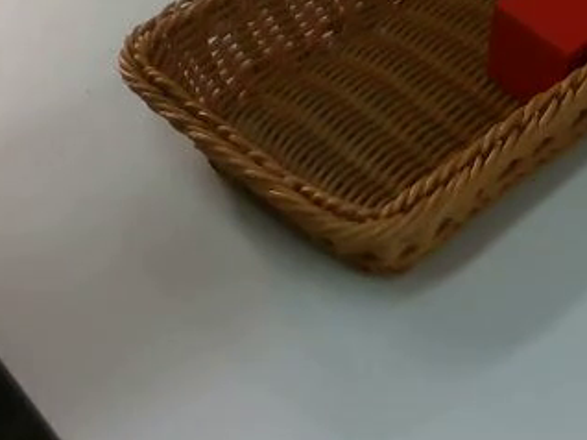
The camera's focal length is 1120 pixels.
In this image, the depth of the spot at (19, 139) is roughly 23 inches.
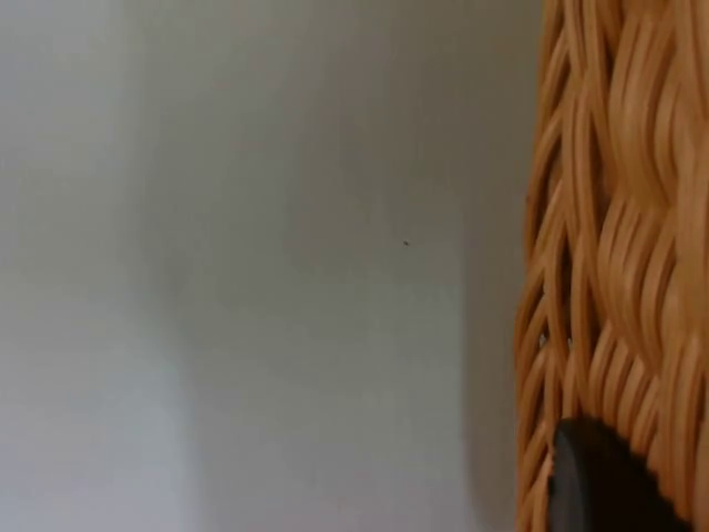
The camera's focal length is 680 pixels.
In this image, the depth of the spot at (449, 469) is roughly 8 inches.
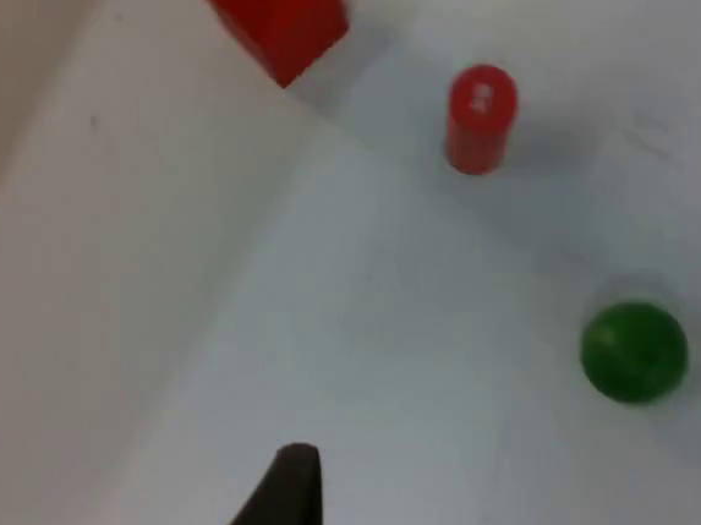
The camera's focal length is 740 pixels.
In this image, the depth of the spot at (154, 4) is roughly 16 inches.
